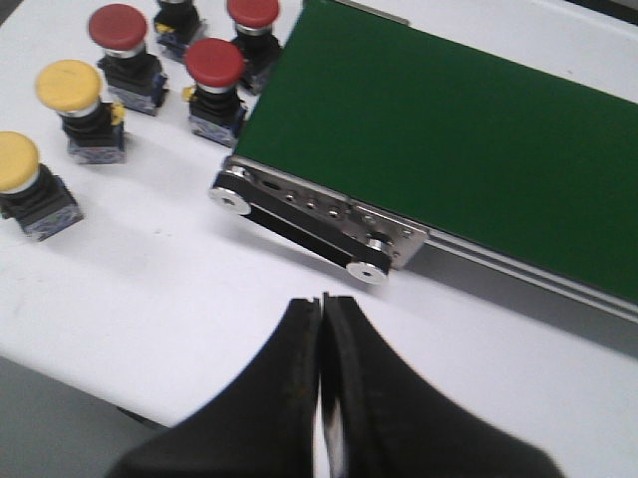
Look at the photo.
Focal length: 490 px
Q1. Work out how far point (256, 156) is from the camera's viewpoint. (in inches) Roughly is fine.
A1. 12in

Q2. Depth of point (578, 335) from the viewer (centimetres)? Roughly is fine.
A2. 35cm

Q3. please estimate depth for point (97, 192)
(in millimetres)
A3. 349mm

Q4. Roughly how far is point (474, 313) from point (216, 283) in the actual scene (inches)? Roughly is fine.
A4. 7in

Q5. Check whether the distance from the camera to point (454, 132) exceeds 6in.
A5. Yes

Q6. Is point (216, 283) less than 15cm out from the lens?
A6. No

